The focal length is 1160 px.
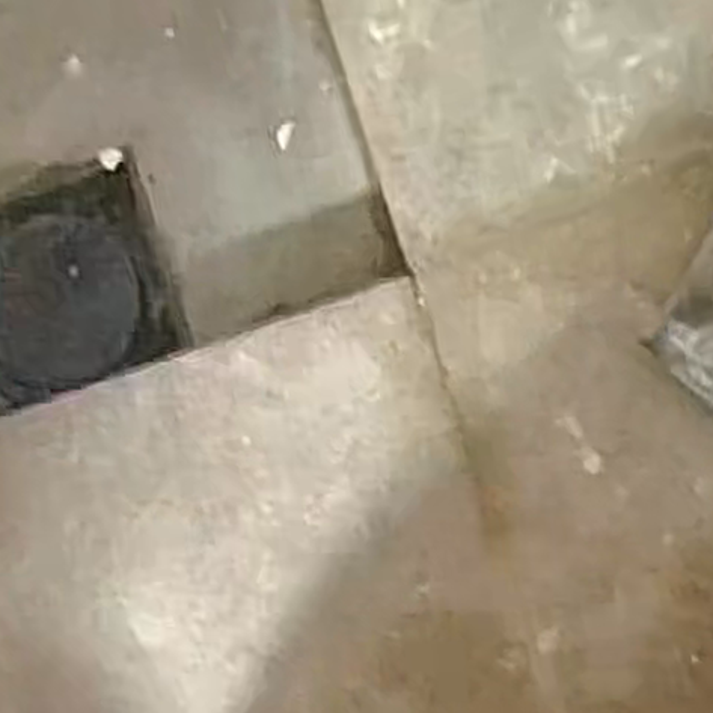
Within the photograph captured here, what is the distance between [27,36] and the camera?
525 millimetres

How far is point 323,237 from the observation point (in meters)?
0.510

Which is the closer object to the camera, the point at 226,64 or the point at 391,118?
the point at 391,118

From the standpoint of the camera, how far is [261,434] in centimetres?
41.5

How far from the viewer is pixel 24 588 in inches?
16.63

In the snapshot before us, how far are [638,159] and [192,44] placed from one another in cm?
21.6

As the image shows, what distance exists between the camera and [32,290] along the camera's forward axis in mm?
524

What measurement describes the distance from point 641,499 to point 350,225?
0.595 ft

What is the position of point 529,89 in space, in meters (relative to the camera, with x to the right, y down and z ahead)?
(0.058, -0.090, 0.411)

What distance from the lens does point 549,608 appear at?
404mm

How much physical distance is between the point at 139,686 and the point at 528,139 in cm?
23.8

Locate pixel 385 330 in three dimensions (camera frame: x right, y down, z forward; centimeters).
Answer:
(1.0, -0.9, 41.4)

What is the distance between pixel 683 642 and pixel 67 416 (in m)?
0.233

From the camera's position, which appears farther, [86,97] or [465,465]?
[86,97]

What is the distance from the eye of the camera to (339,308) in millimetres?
420

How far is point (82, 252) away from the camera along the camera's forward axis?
523 mm

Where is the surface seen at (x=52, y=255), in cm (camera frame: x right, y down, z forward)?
(-13.8, -4.6, 52.4)

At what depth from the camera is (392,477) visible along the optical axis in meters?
0.408

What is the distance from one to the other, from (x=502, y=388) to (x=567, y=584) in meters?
0.072

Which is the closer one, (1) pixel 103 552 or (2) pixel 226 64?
(1) pixel 103 552

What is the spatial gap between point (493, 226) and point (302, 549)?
13.1 cm
